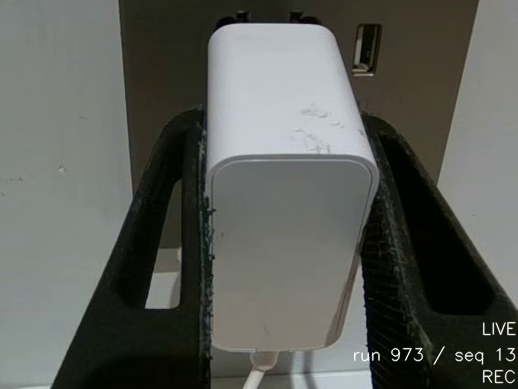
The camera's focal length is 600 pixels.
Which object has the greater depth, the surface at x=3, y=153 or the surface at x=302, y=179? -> The surface at x=3, y=153
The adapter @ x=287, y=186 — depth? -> Roughly 0.112m
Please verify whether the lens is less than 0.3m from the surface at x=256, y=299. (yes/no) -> Yes
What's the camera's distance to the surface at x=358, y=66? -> Roughly 0.156m
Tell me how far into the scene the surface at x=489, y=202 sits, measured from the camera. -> Roughly 0.192m
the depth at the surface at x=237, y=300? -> Roughly 0.130m
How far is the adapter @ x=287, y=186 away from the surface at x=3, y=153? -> Roughly 0.097m
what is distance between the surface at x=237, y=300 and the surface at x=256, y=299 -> Roughly 0.004m
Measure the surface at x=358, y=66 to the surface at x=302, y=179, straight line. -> Roughly 0.057m
